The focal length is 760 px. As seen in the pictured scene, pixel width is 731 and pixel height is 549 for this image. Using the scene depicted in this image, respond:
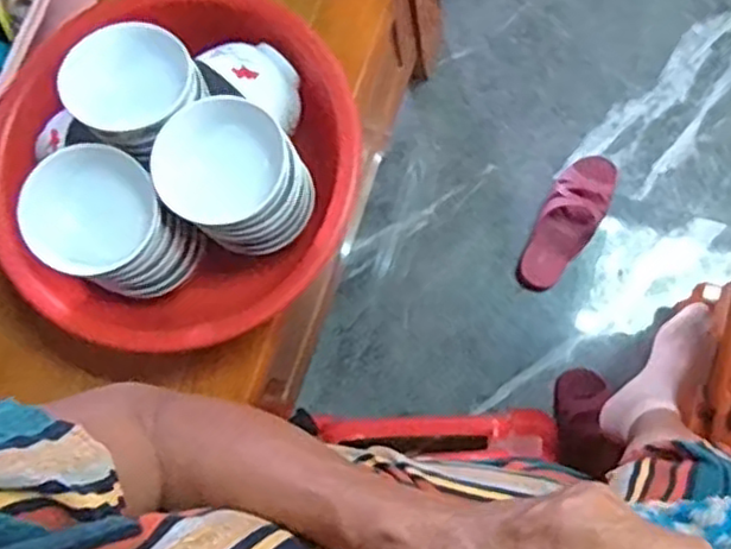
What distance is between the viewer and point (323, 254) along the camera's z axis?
680mm

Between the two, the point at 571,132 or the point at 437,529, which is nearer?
the point at 437,529

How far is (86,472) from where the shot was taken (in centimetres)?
30.3

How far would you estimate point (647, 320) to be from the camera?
110.9 centimetres

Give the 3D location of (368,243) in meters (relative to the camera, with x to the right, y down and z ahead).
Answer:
(0.011, -0.048, 1.207)

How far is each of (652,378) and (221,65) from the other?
0.57 meters

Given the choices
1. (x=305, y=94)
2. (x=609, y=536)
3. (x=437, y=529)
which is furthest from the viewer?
(x=305, y=94)

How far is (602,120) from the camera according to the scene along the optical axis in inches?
48.17

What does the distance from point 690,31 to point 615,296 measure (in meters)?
0.47

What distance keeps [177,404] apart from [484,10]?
42.14 inches

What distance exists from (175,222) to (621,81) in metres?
0.84

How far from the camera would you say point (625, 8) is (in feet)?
4.14

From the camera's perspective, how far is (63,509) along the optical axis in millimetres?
271

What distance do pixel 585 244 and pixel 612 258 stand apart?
0.05m

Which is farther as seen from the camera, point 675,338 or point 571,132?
point 571,132

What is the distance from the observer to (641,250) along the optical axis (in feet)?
3.78

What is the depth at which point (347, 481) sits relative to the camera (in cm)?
33.6

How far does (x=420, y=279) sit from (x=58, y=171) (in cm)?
60.9

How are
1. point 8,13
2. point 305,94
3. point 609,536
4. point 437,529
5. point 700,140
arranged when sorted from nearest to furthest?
point 609,536
point 437,529
point 305,94
point 8,13
point 700,140

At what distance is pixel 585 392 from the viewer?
1.08 meters

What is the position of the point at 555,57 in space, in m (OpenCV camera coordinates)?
(0.325, -0.362, 1.269)

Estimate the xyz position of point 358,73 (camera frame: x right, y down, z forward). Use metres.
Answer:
(-0.003, -0.224, 0.869)

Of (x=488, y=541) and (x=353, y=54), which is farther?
(x=353, y=54)
